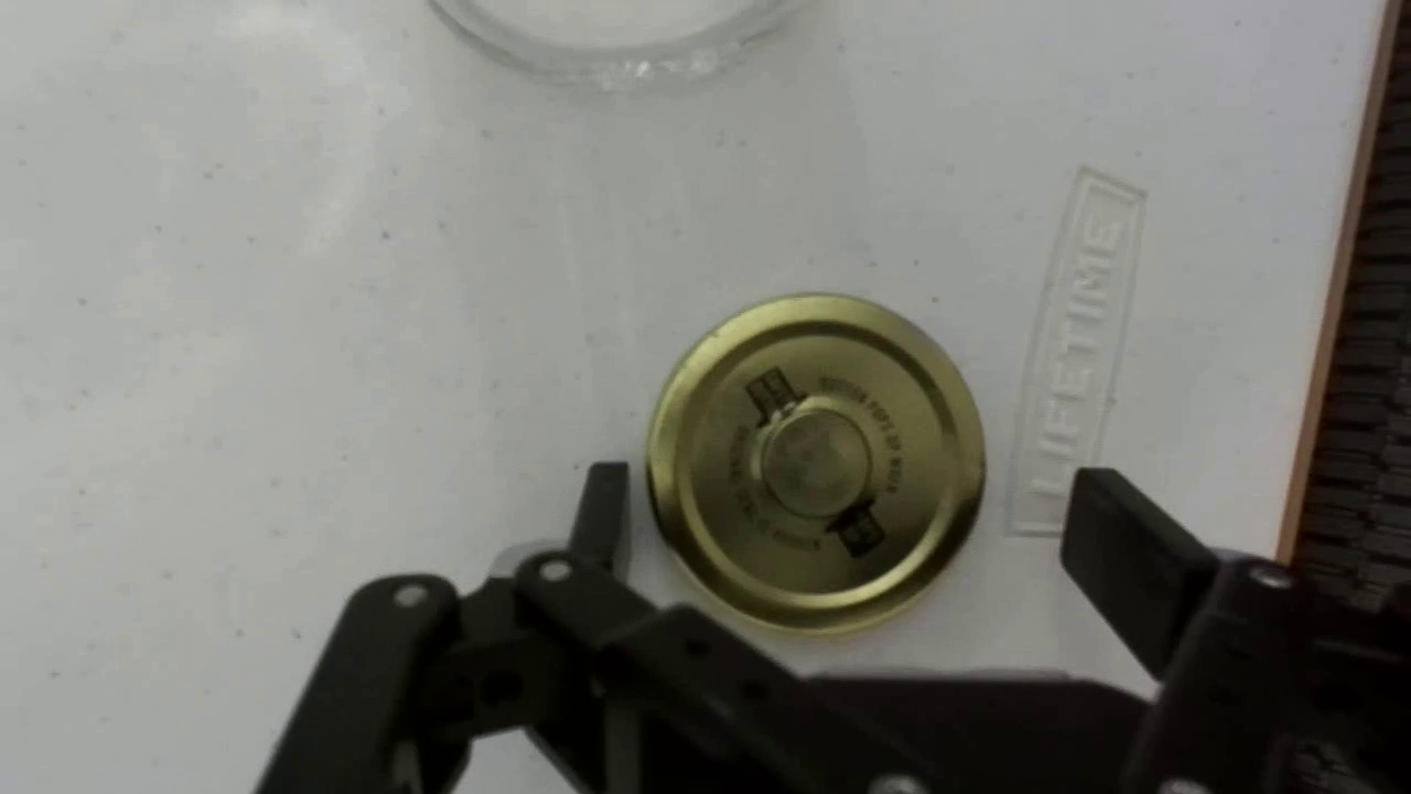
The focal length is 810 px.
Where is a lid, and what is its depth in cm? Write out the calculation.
Location: (816, 442)
Endpoints: (714, 594), (915, 327)
Size in the image = sqrt((915 - 714)**2 + (594 - 327)**2) = 334 px
Physical size ~ 6.5 cm
Distance = focal length * physical size / size in the image = 810 * 6.5 / 334 = 15.8 cm
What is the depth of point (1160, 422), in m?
0.169
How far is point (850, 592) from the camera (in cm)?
15.9
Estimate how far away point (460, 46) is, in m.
0.160
